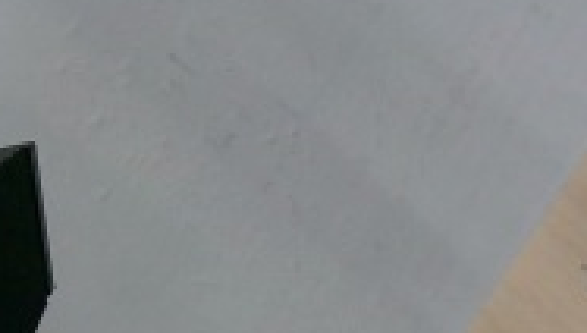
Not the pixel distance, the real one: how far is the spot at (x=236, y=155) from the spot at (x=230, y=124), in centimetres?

1.5 centimetres

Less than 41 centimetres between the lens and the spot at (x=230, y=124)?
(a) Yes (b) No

a

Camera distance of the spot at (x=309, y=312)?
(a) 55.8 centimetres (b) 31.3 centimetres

b

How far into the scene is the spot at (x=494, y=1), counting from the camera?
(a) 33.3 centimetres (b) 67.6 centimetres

a

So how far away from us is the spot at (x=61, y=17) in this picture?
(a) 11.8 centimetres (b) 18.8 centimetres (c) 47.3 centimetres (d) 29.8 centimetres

d

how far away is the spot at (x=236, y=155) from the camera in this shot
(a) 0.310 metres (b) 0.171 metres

a

